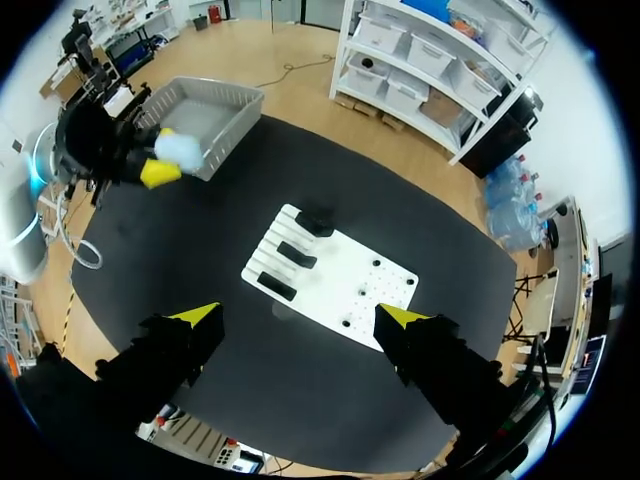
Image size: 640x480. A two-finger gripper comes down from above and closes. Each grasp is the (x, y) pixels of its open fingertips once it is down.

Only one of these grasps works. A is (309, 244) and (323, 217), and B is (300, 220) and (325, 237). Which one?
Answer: A

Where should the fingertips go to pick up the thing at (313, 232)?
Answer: [[306, 239], [319, 218]]

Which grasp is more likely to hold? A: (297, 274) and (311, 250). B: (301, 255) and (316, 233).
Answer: A

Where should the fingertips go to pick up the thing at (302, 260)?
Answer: [[289, 268], [302, 247]]

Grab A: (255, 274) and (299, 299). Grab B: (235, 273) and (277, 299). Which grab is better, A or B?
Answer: A

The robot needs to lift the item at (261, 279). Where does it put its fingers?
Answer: [[271, 297], [283, 275]]

